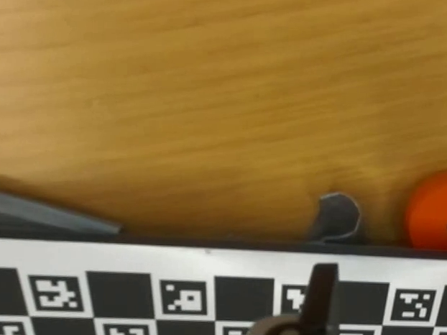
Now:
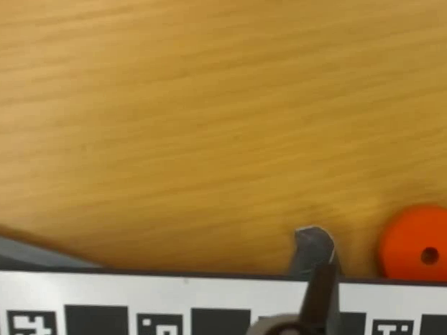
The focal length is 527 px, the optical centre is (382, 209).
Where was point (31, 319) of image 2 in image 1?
[53, 283]
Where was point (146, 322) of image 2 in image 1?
[169, 287]
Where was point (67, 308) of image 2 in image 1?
[88, 274]
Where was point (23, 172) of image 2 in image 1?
[26, 126]
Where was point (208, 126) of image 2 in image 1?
[226, 81]
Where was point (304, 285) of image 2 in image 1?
[329, 256]
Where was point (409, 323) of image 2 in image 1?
[431, 293]
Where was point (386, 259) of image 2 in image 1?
[413, 224]
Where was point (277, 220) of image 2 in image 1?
[300, 182]
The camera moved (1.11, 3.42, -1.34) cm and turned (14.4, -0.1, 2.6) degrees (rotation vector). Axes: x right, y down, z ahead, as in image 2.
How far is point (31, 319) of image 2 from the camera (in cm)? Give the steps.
Match in image 1: (53, 283)
Lens distortion: small
With the camera's turn undone = (53, 283) rotated by (-14.4, 0.1, -2.6) degrees = (37, 442)
Parallax in y = 442 - 319 = 123 px
Pixels from centre = 442 - 209 = 233 px
Depth = (focal length * move down - pixels from centre * move ahead) / parallax = (527 * 3.42 - 233 * (-1.34)) / 123 = (1802.34 - (-312.22)) / 123 = 2114.56 / 123 = 17.2 cm
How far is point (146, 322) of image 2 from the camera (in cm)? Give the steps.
Match in image 1: (169, 287)
Lens distortion: small
With the camera's turn undone = (169, 287) rotated by (-14.4, 0.1, -2.6) degrees = (161, 441)
Parallax in y = 441 - 322 = 119 px
Pixels from centre = 441 - 209 = 232 px
Depth = (focal length * move down - pixels from centre * move ahead) / parallax = (527 * 3.42 - 232 * (-1.34)) / 119 = (1802.34 - (-310.88)) / 119 = 2113.22 / 119 = 17.8 cm
